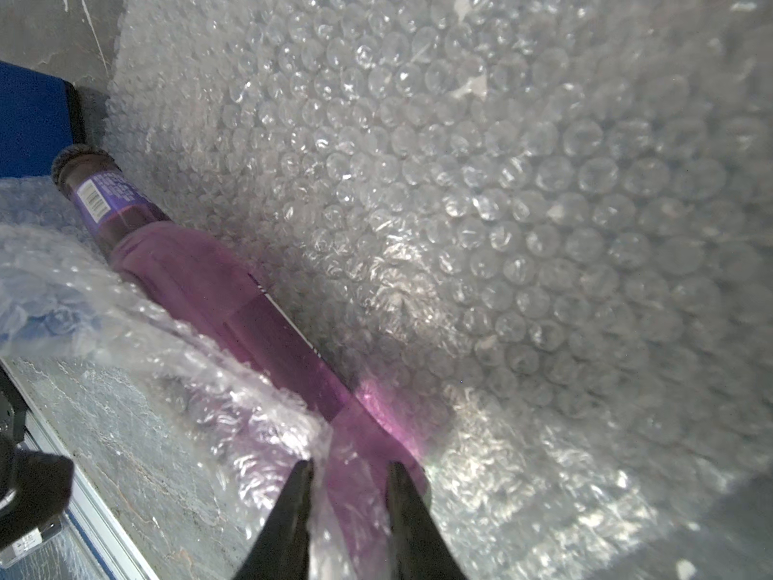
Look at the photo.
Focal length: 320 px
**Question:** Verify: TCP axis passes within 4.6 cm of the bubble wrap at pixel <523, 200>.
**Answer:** No

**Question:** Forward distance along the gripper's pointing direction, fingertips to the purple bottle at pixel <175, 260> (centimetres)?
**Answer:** Estimated 5.7 cm.

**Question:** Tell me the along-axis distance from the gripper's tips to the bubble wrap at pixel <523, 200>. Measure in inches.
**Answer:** 1.7 in forward.

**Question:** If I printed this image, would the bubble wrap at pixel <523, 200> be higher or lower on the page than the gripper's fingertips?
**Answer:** In the image, the bubble wrap at pixel <523, 200> appears higher than the gripper's fingertips.

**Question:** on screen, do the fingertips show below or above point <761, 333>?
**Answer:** The fingertips appear below point <761, 333> in the picture.

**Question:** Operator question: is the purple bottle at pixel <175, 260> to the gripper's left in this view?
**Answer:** Yes

